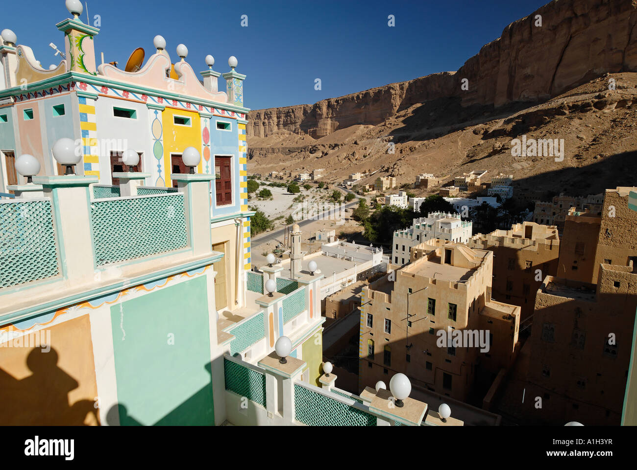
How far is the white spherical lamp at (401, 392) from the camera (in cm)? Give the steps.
Edge pixels: (392, 376), (403, 406)
Real span ≈ 32.0 cm
Span in the image = √((403 - 392)² + (406 - 376)²) = 32 px
Focal length ≈ 360 px
Distance from the camera = focal length × real span / span in the image = 360 × 32.0 / 32 = 360.0 cm
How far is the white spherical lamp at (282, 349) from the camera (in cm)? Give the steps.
Edge pixels: (283, 335), (283, 363)
Real span ≈ 35.0 cm
Span in the image = 363 - 335 = 28 px
Distance from the camera = focal length × real span / span in the image = 360 × 35.0 / 28 = 450.0 cm
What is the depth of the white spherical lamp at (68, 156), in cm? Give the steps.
Edge pixels: (66, 137), (66, 175)
Real span ≈ 34.0 cm
Span in the image = 175 - 137 = 38 px
Distance from the camera = focal length × real span / span in the image = 360 × 34.0 / 38 = 322.1 cm
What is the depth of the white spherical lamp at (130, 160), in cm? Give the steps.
Edge pixels: (130, 149), (130, 172)
Real span ≈ 33.4 cm
Span in the image = 172 - 149 = 23 px
Distance from the camera = focal length × real span / span in the image = 360 × 33.4 / 23 = 522.8 cm
